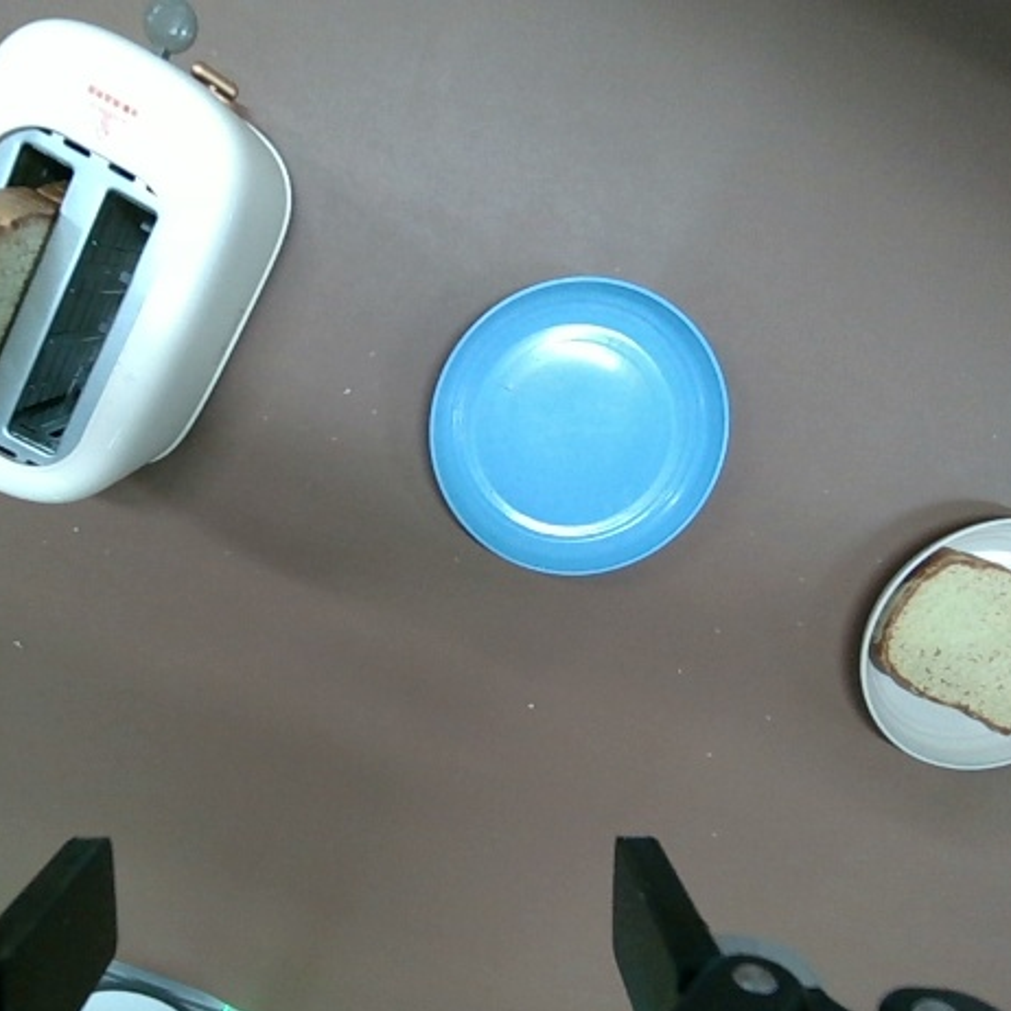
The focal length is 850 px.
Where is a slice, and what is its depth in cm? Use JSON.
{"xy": [974, 635], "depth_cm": 61.5}
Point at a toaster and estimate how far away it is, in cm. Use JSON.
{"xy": [167, 235], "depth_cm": 39.0}
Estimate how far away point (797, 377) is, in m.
0.579
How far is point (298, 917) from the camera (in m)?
0.690
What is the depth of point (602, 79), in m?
0.524
